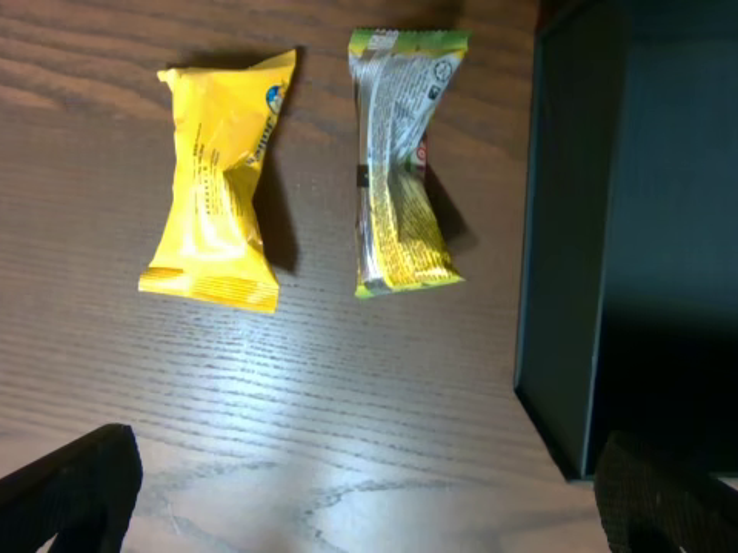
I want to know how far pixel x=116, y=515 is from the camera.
88 mm

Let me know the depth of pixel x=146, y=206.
251 mm

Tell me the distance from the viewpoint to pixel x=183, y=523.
293 mm

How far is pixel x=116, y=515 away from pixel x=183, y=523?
240 mm

